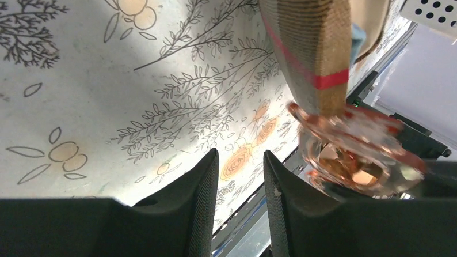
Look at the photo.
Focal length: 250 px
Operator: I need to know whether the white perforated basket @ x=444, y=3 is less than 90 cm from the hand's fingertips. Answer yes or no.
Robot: yes
